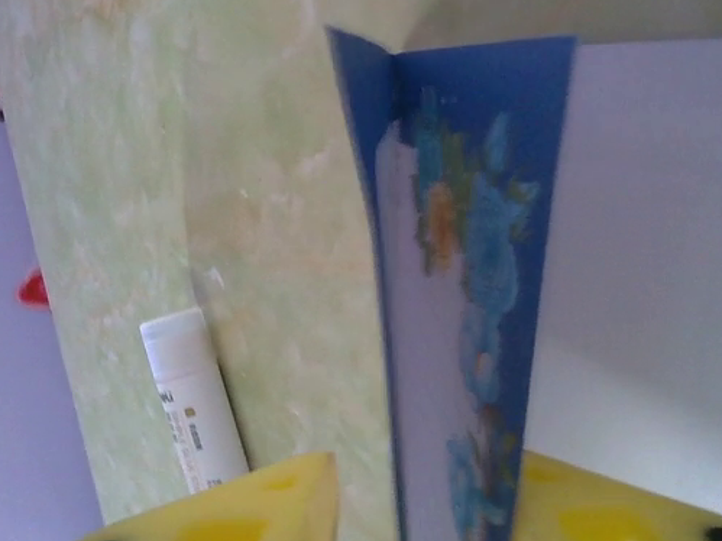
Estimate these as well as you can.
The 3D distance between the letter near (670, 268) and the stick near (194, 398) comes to 7.6 inches.
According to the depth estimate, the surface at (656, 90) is 3.6 inches from the camera.
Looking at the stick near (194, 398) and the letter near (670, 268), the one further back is the stick.
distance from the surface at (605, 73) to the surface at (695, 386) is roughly 2.3 inches
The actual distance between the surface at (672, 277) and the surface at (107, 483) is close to 18.8 inches.
